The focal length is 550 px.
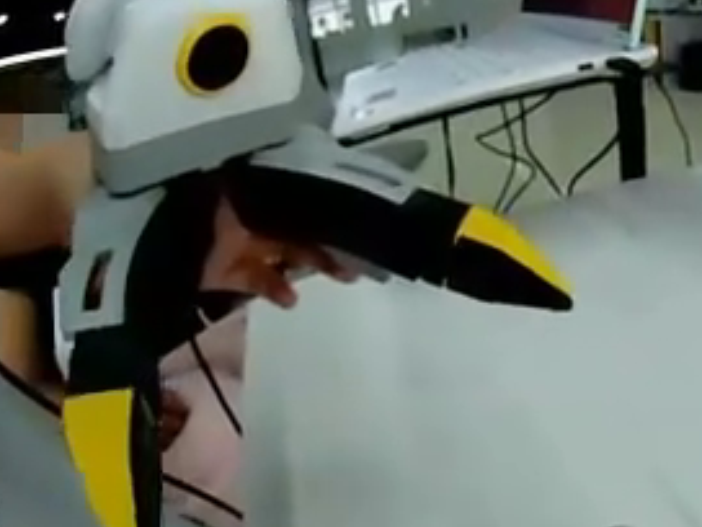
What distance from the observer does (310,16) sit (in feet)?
16.729

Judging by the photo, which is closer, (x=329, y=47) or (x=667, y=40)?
(x=667, y=40)

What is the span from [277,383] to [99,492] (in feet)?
0.877

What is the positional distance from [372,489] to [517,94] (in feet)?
0.990

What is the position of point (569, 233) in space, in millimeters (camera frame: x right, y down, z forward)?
(184, -29, 444)

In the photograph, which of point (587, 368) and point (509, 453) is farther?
point (587, 368)

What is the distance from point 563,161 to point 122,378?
2.924 meters

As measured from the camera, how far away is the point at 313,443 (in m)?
0.308

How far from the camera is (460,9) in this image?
191.16 inches

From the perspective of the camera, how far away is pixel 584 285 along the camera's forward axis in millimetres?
364

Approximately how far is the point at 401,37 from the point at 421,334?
5142mm

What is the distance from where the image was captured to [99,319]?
147 mm

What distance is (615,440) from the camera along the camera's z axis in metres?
0.230

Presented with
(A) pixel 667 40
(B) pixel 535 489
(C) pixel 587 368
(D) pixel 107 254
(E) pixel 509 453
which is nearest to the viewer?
(D) pixel 107 254

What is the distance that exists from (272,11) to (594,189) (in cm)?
44.1

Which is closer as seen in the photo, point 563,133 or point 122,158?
point 122,158

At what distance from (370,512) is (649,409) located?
152 millimetres

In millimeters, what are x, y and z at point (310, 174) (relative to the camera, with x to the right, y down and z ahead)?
(-16, -33, 207)

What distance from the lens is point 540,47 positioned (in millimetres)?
459

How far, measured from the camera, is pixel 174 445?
68.8 cm

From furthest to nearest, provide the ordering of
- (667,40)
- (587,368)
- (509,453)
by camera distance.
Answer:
(667,40)
(587,368)
(509,453)

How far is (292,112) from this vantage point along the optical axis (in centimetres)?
20.4

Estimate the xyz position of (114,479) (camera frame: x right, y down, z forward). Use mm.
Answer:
(-60, 45, 115)
